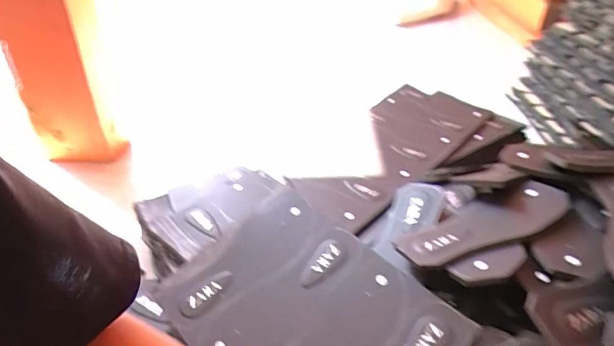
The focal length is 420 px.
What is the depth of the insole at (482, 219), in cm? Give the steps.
Edges: (402, 254), (568, 194)
Real size ≈ 24.5 cm
Size in pixels = √((568 − 402)² + (254 − 194)²) = 177 px
Depth = focal length × real size ÷ size in pixels = 420 × 24.5 ÷ 177 = 58.1 cm
